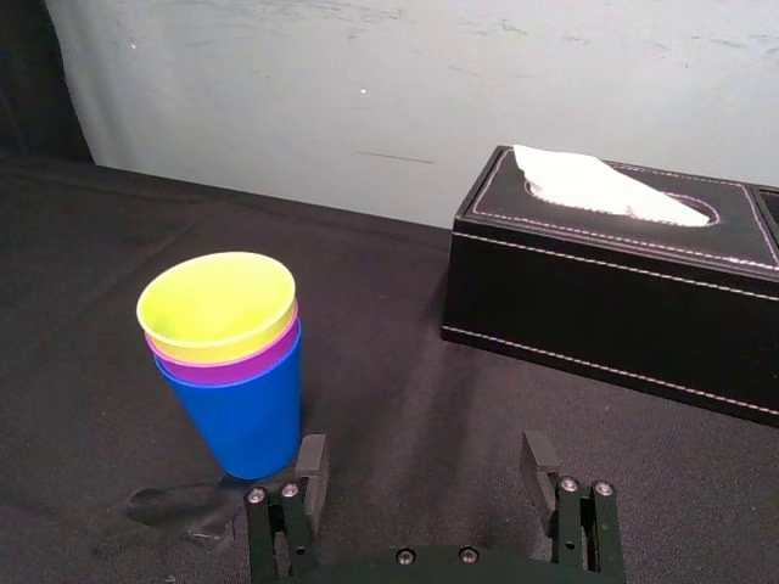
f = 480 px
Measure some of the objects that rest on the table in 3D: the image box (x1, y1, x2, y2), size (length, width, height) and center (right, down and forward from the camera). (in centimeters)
1. blue plastic cup: [155, 333, 302, 479]; [5.6, 1.8, 7.8]; [-6.4, 6.5, 22.4] cm

